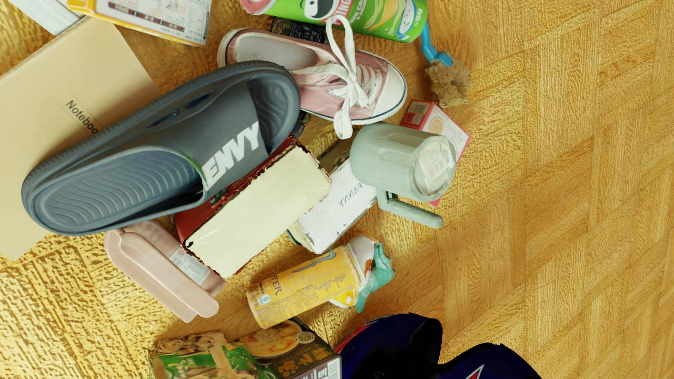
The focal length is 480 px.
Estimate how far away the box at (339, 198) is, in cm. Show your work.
Edge pixels: (352, 138), (315, 253)
Physical size across the view ≈ 16.0 cm
Apparent size = √((352 - 315)² + (253 - 138)²) = 121 px
Distance from the camera = focal length × physical size / apparent size = 480 × 16.0 / 121 = 63.5 cm
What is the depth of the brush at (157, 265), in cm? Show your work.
Edge pixels: (110, 230), (215, 314)
Physical size across the view ≈ 14.3 cm
Apparent size = √((215 - 110)² + (314 - 230)²) = 134 px
Distance from the camera = focal length × physical size / apparent size = 480 × 14.3 / 134 = 51.2 cm
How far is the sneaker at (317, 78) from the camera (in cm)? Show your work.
Edge pixels: (238, 28), (388, 117)
Physical size across the view ≈ 18.7 cm
Apparent size = √((388 - 238)² + (117 - 28)²) = 174 px
Distance from the camera = focal length × physical size / apparent size = 480 × 18.7 / 174 = 51.6 cm
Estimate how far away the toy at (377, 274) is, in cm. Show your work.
Edge pixels: (381, 242), (359, 313)
Physical size across the view ≈ 11.4 cm
Apparent size = √((381 - 359)² + (313 - 242)²) = 74 px
Distance from the camera = focal length × physical size / apparent size = 480 × 11.4 / 74 = 73.9 cm
